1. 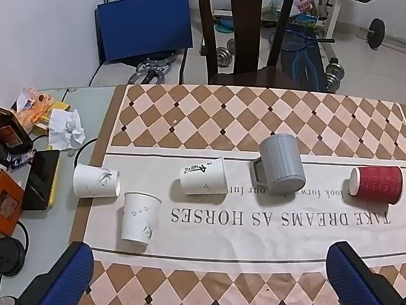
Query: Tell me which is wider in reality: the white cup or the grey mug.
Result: The grey mug.
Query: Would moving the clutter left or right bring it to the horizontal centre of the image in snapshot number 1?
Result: Right.
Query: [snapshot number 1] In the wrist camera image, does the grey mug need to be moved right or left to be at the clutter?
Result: Left.
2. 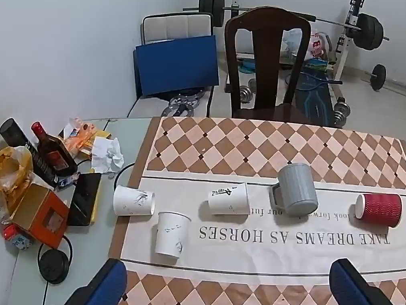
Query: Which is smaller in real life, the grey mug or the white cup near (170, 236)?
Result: The white cup.
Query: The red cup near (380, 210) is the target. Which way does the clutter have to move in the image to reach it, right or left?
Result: Right.
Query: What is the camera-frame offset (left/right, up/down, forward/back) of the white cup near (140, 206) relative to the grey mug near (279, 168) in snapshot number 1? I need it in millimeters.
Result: 255 mm to the left, then 66 mm down, then 31 mm back.
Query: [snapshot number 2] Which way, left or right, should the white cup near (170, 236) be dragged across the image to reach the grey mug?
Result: Right.
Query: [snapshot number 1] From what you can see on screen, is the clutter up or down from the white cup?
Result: Up.
